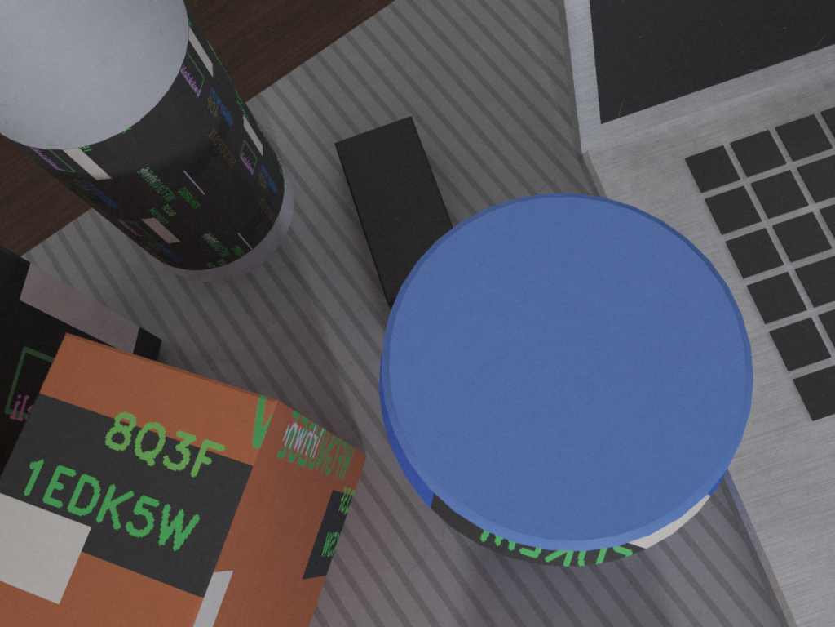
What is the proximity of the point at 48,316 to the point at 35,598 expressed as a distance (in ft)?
0.326

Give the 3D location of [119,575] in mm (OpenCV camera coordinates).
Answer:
(-68, 59, 171)

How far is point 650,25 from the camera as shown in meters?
0.279

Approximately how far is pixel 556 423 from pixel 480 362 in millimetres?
21

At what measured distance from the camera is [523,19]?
345 mm

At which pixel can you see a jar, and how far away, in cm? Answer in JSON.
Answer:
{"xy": [565, 379], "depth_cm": 16.1}

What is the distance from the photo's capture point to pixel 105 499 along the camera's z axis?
177mm

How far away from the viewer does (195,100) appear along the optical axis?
23.0cm

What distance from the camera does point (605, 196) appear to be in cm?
30.3

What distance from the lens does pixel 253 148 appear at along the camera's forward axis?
27.8cm

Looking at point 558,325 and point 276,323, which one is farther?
point 276,323

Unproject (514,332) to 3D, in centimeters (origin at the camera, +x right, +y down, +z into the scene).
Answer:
(2.1, 0.4, 16.5)

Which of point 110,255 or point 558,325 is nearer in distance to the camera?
point 558,325

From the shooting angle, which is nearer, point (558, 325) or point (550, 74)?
point (558, 325)

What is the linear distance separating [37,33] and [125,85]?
0.024 m

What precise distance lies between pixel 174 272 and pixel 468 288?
194 millimetres

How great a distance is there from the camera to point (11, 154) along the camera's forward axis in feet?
4.120

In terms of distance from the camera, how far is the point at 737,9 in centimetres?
28.2
